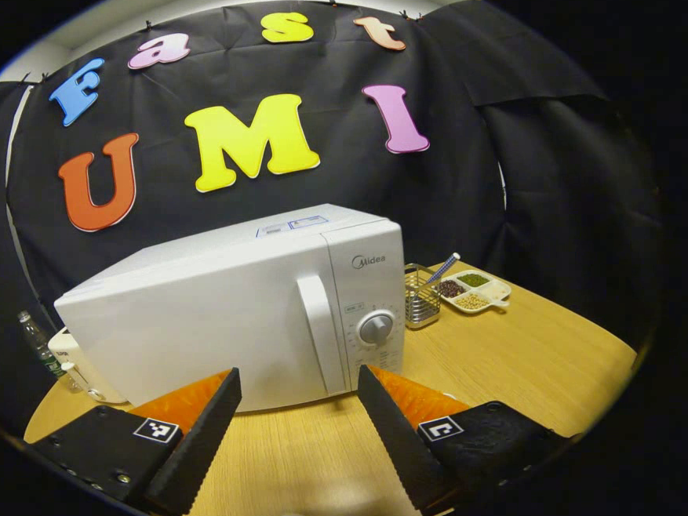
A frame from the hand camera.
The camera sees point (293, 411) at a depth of twenty-six centimetres.
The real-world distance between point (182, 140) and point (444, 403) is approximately seventy-five centimetres.
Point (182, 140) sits forty-nine centimetres from the camera.
